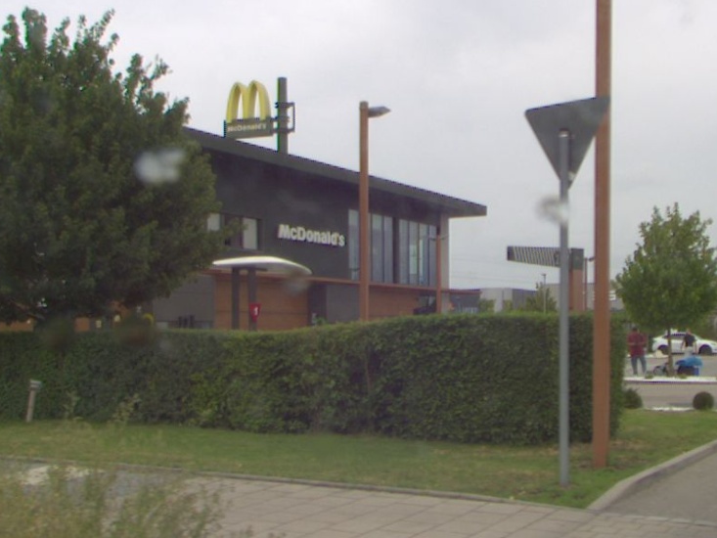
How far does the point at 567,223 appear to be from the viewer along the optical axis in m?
8.35

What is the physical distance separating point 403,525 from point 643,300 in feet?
77.3

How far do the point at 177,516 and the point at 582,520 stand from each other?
129 inches

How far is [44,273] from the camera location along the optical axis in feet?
51.1

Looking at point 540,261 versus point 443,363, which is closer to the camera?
point 443,363

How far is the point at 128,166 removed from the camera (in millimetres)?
15141

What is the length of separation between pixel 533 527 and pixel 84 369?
986 cm

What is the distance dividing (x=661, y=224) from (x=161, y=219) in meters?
18.5

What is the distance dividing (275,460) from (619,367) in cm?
441

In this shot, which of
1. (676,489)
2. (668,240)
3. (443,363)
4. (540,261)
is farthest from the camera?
(668,240)

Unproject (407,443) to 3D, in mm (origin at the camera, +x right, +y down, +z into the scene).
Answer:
(607, 2052, 11591)

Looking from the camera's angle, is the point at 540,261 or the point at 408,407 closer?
the point at 408,407

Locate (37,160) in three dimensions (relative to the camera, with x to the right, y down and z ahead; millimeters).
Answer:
(-4678, -1495, 14410)

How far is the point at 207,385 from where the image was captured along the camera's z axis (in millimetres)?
14054

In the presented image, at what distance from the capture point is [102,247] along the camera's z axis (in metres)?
14.8

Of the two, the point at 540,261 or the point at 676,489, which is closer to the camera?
the point at 676,489

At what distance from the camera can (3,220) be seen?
14436 millimetres

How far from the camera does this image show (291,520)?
727cm

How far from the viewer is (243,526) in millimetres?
7075

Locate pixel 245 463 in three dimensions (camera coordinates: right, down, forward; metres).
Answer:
(-1.20, 1.98, 10.12)

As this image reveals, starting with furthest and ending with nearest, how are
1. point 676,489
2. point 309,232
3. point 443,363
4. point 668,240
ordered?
point 309,232 > point 668,240 > point 443,363 > point 676,489

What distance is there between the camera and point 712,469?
955 centimetres

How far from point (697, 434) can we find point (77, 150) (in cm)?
984
